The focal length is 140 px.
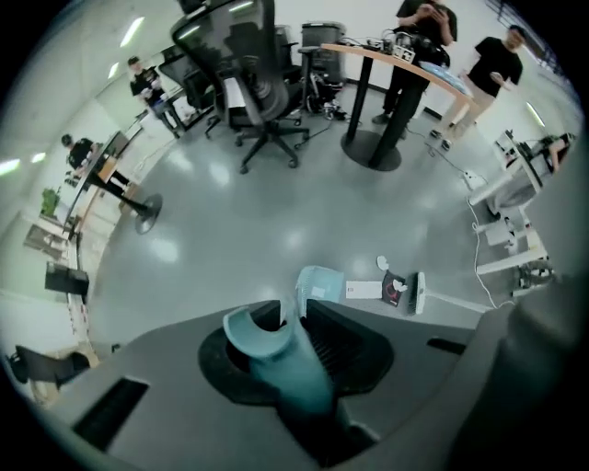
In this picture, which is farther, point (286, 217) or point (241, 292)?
point (286, 217)

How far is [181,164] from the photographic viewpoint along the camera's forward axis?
3.832ft

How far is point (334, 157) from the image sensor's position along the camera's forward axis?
102.7 centimetres

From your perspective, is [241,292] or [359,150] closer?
[241,292]

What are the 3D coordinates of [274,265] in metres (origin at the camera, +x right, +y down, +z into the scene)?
(-0.111, 0.175, 0.765)

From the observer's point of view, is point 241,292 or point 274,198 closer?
point 241,292

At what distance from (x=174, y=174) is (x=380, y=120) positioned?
2.366 meters

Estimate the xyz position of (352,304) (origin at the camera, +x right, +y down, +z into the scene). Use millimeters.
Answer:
(308, 375, 669)

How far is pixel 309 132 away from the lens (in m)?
1.163

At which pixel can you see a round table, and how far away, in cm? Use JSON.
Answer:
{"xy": [394, 130], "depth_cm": 64.5}

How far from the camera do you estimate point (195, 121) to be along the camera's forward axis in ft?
4.905

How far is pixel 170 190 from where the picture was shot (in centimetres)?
104.5

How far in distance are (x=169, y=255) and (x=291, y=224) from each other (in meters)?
0.934

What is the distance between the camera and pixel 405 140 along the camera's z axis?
1119 mm

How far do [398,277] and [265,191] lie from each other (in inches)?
39.98

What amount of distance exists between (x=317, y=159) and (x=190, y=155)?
137.0 centimetres

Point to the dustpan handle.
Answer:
(273, 351)

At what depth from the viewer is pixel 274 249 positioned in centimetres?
79.5

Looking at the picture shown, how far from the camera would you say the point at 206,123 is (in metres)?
1.449
